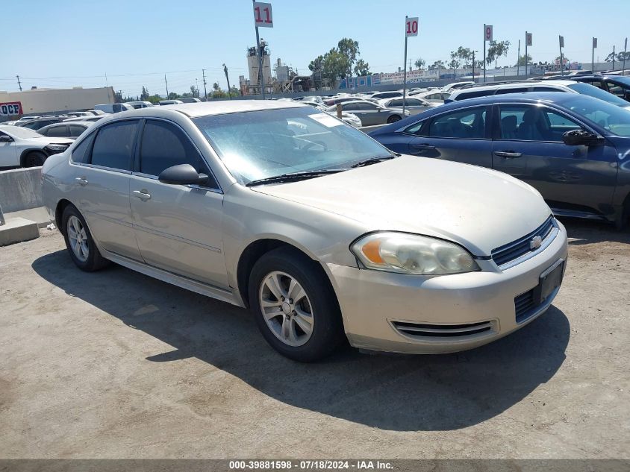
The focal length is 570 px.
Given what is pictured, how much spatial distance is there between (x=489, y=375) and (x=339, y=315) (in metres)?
0.94

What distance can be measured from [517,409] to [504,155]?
13.0ft

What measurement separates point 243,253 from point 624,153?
4068mm

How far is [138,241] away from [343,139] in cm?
192

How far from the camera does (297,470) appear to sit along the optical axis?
8.73ft

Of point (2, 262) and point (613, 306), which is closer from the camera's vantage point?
point (613, 306)

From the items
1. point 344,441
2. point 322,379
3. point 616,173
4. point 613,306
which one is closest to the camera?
point 344,441

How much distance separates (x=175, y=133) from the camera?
443 cm

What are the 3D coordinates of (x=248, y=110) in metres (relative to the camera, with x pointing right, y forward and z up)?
(-0.55, 4.64, 1.03)

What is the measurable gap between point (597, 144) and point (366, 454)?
4.44m

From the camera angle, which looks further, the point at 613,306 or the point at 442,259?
the point at 613,306

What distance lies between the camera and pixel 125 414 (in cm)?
325

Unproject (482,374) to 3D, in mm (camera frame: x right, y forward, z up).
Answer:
(987, 3346, -818)

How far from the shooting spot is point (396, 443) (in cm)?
278

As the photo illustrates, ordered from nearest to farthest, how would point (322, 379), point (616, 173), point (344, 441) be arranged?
point (344, 441) < point (322, 379) < point (616, 173)

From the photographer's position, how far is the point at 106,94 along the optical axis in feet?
245

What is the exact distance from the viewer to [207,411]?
3.21 metres

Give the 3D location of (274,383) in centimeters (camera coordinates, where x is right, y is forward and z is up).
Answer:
(-25, 345, -90)

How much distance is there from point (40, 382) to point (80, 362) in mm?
299

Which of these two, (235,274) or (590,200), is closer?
(235,274)

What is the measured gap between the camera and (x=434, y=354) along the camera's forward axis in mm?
3489

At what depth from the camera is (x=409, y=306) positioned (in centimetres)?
305

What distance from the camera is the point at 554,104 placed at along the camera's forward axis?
618 cm
